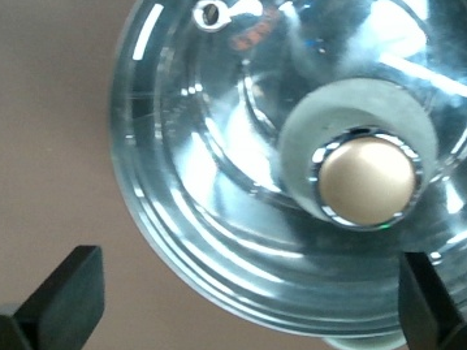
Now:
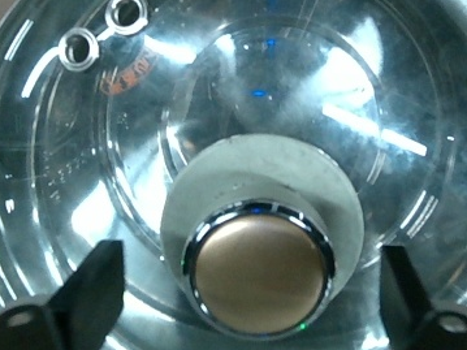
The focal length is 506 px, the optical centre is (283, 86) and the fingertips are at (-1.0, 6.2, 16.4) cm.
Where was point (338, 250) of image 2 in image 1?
[420, 165]
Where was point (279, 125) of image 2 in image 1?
[346, 72]
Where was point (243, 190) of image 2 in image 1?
[349, 121]
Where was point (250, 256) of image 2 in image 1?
[360, 168]
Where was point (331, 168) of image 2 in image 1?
[412, 103]
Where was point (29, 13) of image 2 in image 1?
out of view
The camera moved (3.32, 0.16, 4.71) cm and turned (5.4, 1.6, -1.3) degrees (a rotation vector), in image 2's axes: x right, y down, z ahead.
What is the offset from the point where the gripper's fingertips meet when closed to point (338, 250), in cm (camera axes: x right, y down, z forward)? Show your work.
Same point in image 1: (420, 165)
Lens distortion: small
With the camera's turn undone = (420, 165) rotated by (-5.4, -1.6, 1.3) degrees = (405, 217)
Disparity in x = 405 - 338 = 67 px
Pixels from centre = 405 - 283 = 122 px
Depth = (focal length × move right - pixels from centre × move ahead) / disparity = (506 × 3.32 - 122 × 4.71) / 67 = (1679.92 - 574.62) / 67 = 1105.3 / 67 = 16.5 cm
Right of the camera = (x - centre x) × depth / focal length = (338 - 283) × 16.5 / 506 = 1.8 cm
Down from the camera = (y - centre y) × depth / focal length = (250 - 86) × 16.5 / 506 = 5.3 cm
Offset = (right, down, depth) - fingertips = (1.8, 5.3, 16.5) - (-1.0, 6.2, 16.4) = (2.8, -0.9, 0.1) cm
Between the fingers? maybe
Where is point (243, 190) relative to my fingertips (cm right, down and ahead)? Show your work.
Same point in image 1: (349, 121)
Lens distortion: small
With the camera's turn undone = (349, 121) rotated by (-5.4, -1.6, 1.3) degrees = (334, 171)
Disparity in x = 334 - 243 = 91 px
Pixels from centre = 334 - 283 = 51 px
Depth = (focal length × move right - pixels from centre × move ahead) / disparity = (506 × 3.32 - 51 × 4.71) / 91 = (1679.92 - 240.21) / 91 = 1439.71 / 91 = 15.8 cm
Right of the camera = (x - centre x) × depth / focal length = (243 - 283) × 15.8 / 506 = -1.2 cm
Down from the camera = (y - centre y) × depth / focal length = (190 - 86) × 15.8 / 506 = 3.2 cm
Offset = (right, down, depth) - fingertips = (-1.2, 3.2, 15.8) - (-1.0, 6.2, 16.4) = (-0.2, -3.0, -0.6) cm
Between the fingers? no
